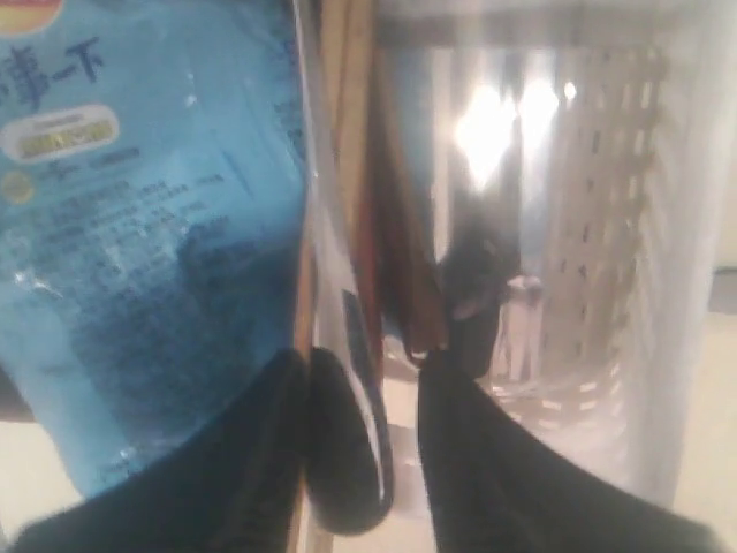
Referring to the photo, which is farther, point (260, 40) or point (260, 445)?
point (260, 40)

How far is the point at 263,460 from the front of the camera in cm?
8.3

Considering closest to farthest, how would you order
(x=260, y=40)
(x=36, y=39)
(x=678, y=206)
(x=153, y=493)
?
(x=153, y=493) < (x=36, y=39) < (x=260, y=40) < (x=678, y=206)

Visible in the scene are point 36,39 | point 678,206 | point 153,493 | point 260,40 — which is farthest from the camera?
point 678,206

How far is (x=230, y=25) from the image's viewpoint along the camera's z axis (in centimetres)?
12.1

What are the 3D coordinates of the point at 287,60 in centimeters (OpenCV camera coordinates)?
(-1.8, -4.3, 12.7)

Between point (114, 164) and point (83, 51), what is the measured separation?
2.1 centimetres

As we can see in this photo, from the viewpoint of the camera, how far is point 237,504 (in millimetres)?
65

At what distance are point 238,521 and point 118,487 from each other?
0.047 feet

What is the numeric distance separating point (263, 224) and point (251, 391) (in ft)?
0.133

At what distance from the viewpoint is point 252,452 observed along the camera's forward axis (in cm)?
7.6

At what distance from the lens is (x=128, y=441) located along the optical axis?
113 mm

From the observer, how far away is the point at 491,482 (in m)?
0.072

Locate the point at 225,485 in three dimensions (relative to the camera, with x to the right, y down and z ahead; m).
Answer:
(-0.016, 0.027, 0.066)

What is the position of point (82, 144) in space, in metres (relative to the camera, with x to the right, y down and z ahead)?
(-0.053, -0.020, 0.106)

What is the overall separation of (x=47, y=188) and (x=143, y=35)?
0.114 ft

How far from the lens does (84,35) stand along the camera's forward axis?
0.107 metres

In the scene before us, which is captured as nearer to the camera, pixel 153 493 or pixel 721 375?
pixel 153 493

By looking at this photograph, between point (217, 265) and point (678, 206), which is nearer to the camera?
point (217, 265)

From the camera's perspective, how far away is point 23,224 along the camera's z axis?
10.2 centimetres

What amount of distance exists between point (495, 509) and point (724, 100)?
0.445 ft

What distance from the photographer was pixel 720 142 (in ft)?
0.513
